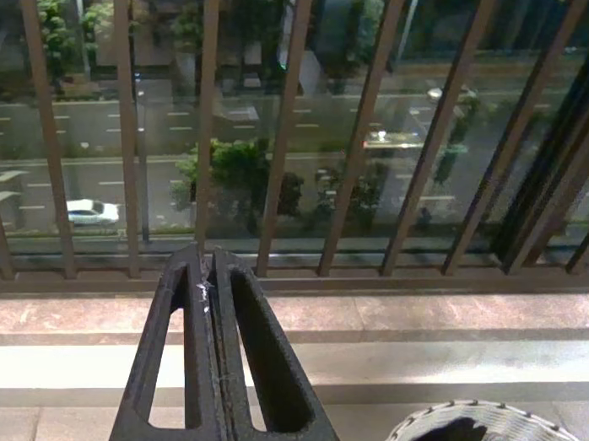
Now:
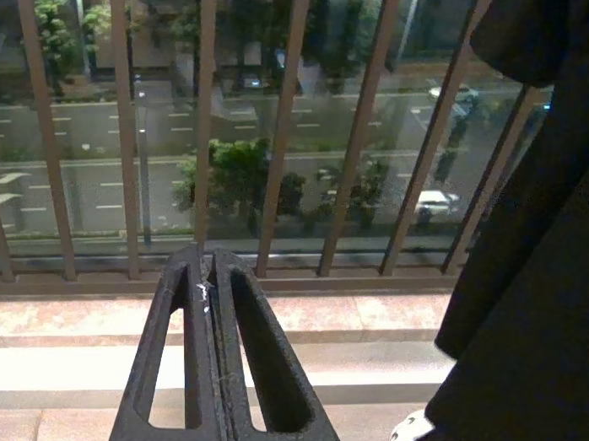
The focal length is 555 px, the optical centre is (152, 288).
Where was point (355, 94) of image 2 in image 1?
[356, 94]
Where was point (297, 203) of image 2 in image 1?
[295, 203]
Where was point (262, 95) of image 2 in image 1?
[262, 95]
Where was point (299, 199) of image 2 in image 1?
[297, 199]
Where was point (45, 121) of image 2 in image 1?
[46, 119]
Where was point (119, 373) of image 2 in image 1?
[118, 371]
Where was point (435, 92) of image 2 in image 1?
[435, 93]
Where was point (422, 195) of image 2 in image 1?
[422, 196]
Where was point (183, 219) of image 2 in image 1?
[182, 218]
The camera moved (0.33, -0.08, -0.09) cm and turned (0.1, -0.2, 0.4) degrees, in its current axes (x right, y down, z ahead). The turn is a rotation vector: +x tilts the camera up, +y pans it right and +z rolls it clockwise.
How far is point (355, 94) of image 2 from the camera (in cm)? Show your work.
Same point in image 1: (356, 94)
Lens distortion: small
Without the rotation = (356, 94) rotated by (-0.1, 0.2, -0.4) degrees = (357, 93)
Parallax in x = 357 - 355 = 2 px, too small to triangulate
Depth by eye ~ 88.2 cm
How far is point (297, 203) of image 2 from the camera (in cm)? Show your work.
Same point in image 1: (295, 203)
Lens distortion: small
Without the rotation = (295, 203) rotated by (-0.1, 0.2, -0.4) degrees = (296, 203)
Parallax in x = 296 - 297 = -1 px, too small to triangulate
Depth by eye ~ 104.1 cm
